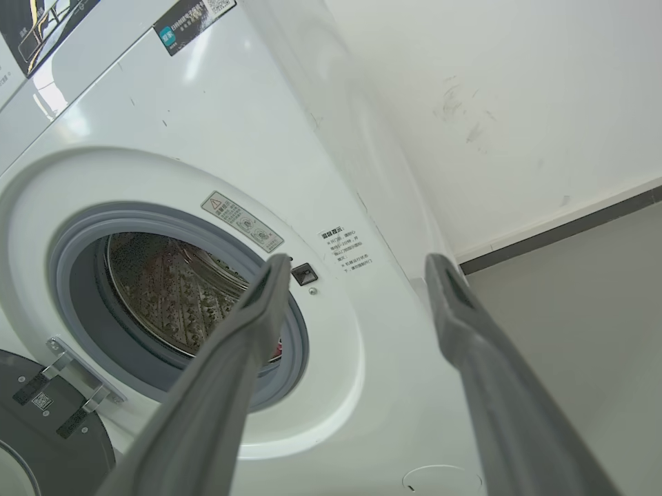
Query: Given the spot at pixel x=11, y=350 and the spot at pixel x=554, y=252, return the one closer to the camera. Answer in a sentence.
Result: Looking at the spot at pixel x=11, y=350 and the spot at pixel x=554, y=252, what sits nearer the lens is the spot at pixel x=11, y=350.
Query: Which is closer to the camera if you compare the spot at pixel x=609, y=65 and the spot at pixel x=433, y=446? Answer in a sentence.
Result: Of the spot at pixel x=609, y=65 and the spot at pixel x=433, y=446, nearest the camera position is the spot at pixel x=433, y=446.
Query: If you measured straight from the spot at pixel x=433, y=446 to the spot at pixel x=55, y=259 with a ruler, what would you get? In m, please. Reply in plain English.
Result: Straight-line distance, the spot at pixel x=433, y=446 to the spot at pixel x=55, y=259: 0.529 m.
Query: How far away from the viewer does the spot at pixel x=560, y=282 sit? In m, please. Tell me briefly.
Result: The depth of the spot at pixel x=560, y=282 is 0.769 m.
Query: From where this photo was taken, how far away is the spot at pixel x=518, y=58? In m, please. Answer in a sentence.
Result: The distance between the camera and the spot at pixel x=518, y=58 comes out to 0.706 m.
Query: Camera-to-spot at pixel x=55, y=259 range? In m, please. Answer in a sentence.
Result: Measured from the camera, the spot at pixel x=55, y=259 is 0.417 m away.
